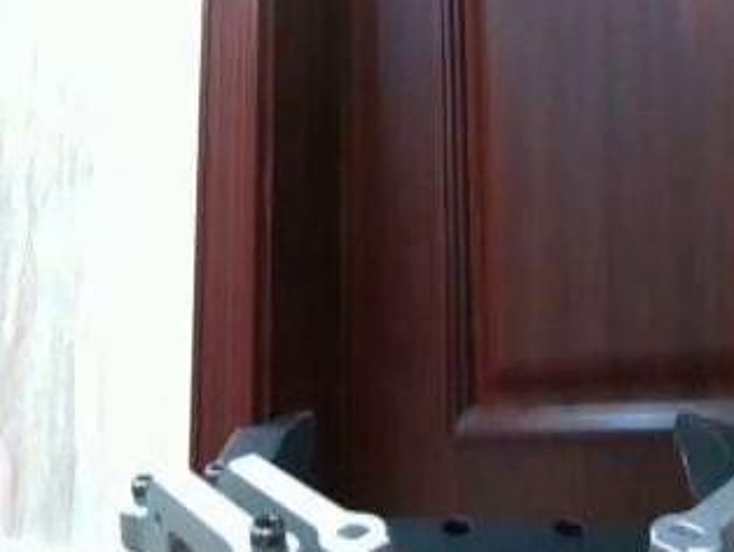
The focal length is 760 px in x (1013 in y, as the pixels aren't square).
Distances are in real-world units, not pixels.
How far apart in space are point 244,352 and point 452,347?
177mm

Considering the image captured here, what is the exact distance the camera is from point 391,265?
2.341 feet

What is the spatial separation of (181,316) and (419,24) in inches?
12.07

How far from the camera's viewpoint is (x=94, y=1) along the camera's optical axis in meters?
0.887

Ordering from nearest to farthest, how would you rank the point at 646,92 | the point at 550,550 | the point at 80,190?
the point at 550,550 → the point at 646,92 → the point at 80,190

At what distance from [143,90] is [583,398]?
509 mm

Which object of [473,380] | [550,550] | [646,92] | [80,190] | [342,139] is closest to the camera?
[550,550]

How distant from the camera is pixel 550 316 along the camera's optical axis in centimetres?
61.6

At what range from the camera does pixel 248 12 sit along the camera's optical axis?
69.3cm

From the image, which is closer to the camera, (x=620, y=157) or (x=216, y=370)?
(x=620, y=157)

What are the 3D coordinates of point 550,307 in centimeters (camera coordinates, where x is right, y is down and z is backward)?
(15.3, 1.9, -61.7)

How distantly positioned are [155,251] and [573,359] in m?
0.415

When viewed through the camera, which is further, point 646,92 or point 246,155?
point 246,155

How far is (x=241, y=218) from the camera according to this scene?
0.675m

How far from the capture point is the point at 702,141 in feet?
1.810

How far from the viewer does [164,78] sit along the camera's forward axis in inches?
31.44

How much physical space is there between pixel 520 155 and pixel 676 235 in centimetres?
14.7

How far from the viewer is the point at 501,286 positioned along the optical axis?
0.645 metres

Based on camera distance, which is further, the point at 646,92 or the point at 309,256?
the point at 309,256

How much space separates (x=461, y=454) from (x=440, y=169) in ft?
0.628

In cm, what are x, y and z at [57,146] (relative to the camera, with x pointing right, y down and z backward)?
(-34.4, -11.2, -89.3)

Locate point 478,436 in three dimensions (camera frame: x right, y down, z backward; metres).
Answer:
(0.096, 0.100, -0.643)

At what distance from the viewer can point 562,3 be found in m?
0.633
